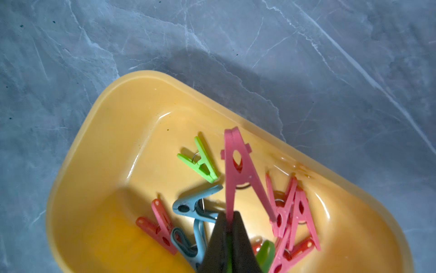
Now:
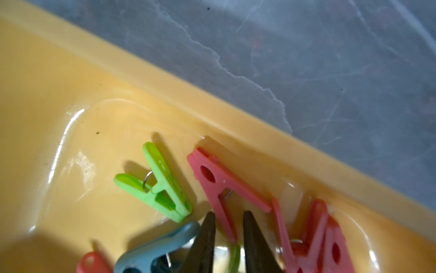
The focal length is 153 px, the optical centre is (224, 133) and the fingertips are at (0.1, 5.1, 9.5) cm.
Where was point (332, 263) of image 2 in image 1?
[298, 212]
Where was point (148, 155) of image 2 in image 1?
[197, 143]
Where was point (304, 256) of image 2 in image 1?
[282, 207]
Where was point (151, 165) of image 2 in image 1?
[199, 149]
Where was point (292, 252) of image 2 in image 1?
[275, 204]
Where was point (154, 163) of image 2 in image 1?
[200, 147]
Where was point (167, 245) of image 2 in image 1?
[205, 193]
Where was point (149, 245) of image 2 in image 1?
[195, 193]
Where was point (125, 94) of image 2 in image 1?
[187, 110]
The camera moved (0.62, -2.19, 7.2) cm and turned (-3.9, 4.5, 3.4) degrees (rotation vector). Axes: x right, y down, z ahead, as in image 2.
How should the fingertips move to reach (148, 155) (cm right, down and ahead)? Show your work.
In image 1: (197, 143)
Lens distortion: small
Without the rotation = (197, 143) rotated by (3.9, -4.5, -3.4) degrees = (185, 135)
Parallax in x = 185 − 148 = 37 px
Pixels from centre = 185 − 224 = -39 px
Depth = (focal length × move right − pixels from centre × move ahead) / parallax = (153 × 0.62 − (-39) × 7.2) / 37 = (94.86 − (-280.8)) / 37 = 375.66 / 37 = 10.2 cm
Right of the camera = (x − centre x) × depth / focal length = (148 − 224) × 10.2 / 153 = -5.1 cm
Down from the camera = (y − centre y) × depth / focal length = (155 − 133) × 10.2 / 153 = 1.5 cm
From the fingertips = (right, down, depth) − fingertips = (-5.1, 1.5, 10.2) − (0.1, 5.1, 9.5) = (-5.2, -3.6, 0.7) cm
If I closed now, would that point be between the fingertips? no
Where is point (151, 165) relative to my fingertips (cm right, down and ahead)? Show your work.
In image 1: (199, 149)
Lens distortion: small
Without the rotation = (199, 149) rotated by (3.9, -4.5, -3.4) degrees = (187, 141)
Parallax in x = 187 − 151 = 36 px
Pixels from centre = 187 − 224 = -37 px
Depth = (focal length × move right − pixels from centre × move ahead) / parallax = (153 × 0.62 − (-37) × 7.2) / 36 = (94.86 − (-266.4)) / 36 = 361.26 / 36 = 10.0 cm
Right of the camera = (x − centre x) × depth / focal length = (151 − 224) × 10.0 / 153 = -4.8 cm
Down from the camera = (y − centre y) × depth / focal length = (165 − 133) × 10.0 / 153 = 2.1 cm
From the fingertips = (right, down, depth) − fingertips = (-4.8, 2.1, 10.0) − (0.1, 5.1, 9.5) = (-4.9, -3.0, 0.5) cm
If I closed now, would that point be between the fingertips? no
